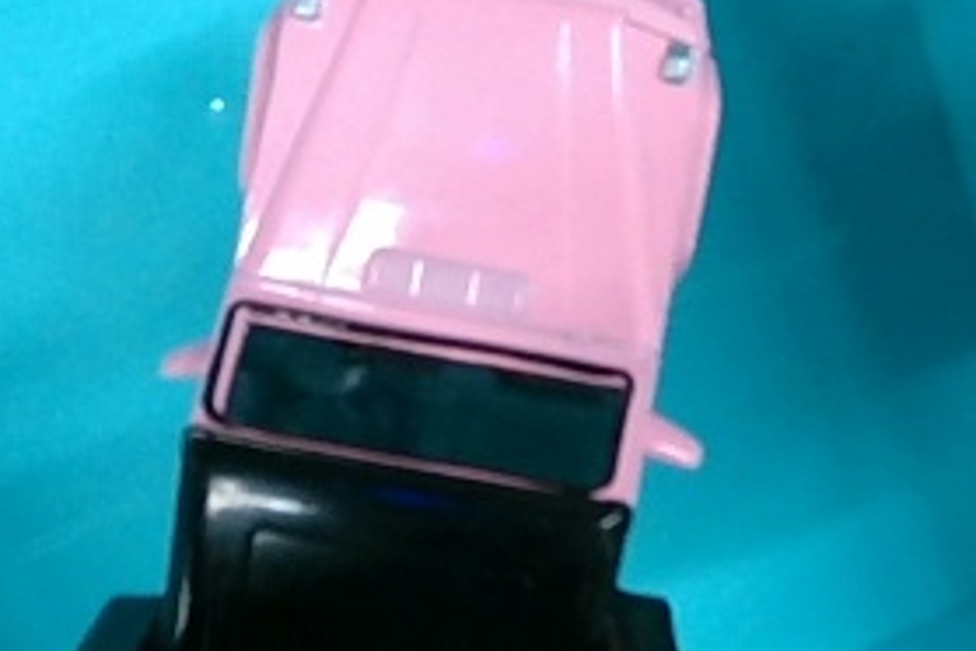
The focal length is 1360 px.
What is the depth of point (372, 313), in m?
0.13
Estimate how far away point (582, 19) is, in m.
0.14
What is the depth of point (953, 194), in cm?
23.7
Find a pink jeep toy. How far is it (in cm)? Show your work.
Location: (484, 110)
Endpoints: (244, 163), (693, 234)
Span in the image = sqrt((693 - 244)**2 + (234 - 163)**2) = 455 px
Physical span ~ 4.6 cm
Distance = focal length * physical span / span in the image = 1360 * 4.6 / 455 = 13.7 cm
